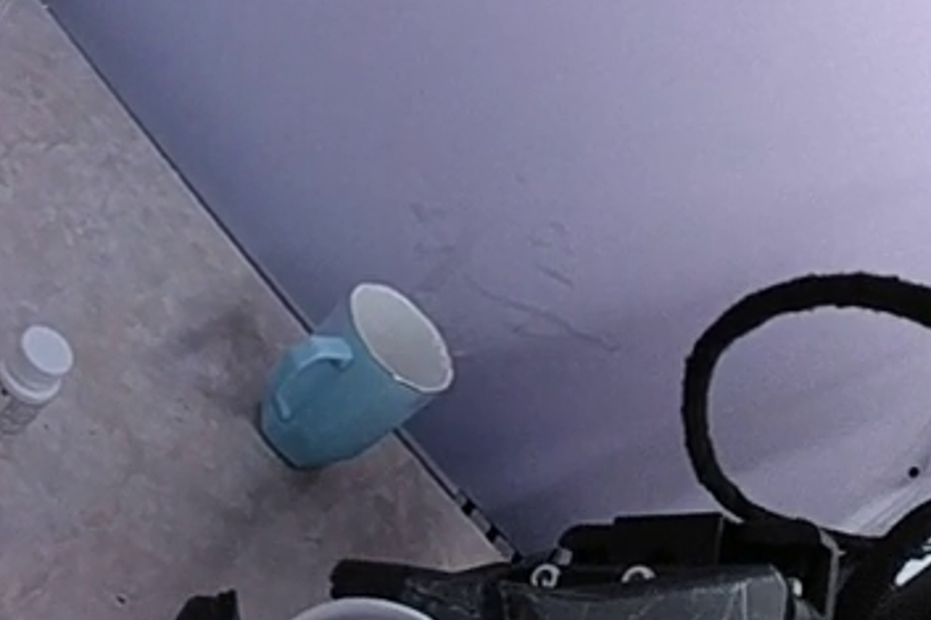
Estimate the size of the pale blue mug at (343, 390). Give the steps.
Actual span ≈ 12.8 cm
Opposite edges: (277, 452), (424, 316)
Span in pixels = sqrt((424 - 277)^2 + (452 - 316)^2) = 200 px
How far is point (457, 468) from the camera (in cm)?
76.3
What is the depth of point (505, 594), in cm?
8.8
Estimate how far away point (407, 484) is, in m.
0.651
